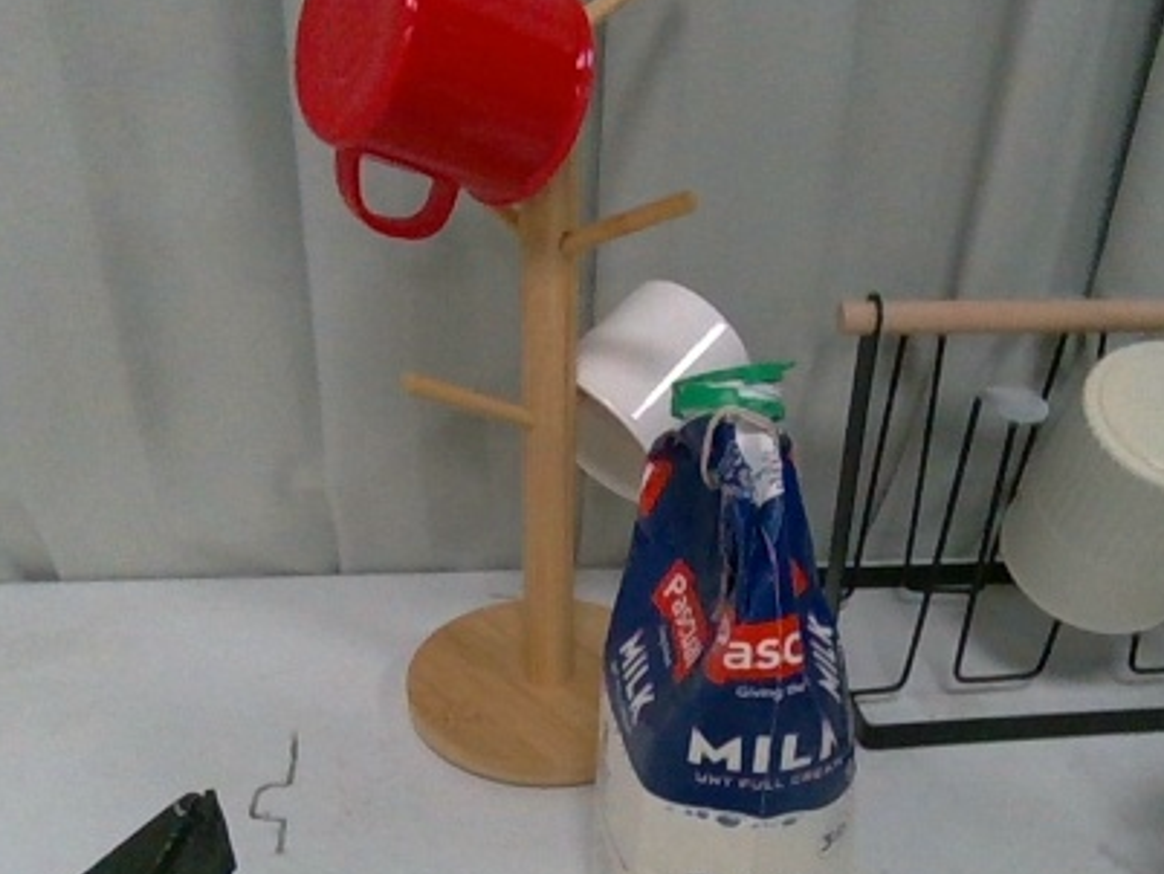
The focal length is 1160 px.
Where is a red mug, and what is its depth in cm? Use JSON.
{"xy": [444, 65], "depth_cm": 33.0}
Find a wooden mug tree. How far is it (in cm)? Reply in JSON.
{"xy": [508, 675], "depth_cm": 52.0}
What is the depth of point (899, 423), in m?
0.548
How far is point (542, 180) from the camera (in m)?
0.376
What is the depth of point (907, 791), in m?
0.480
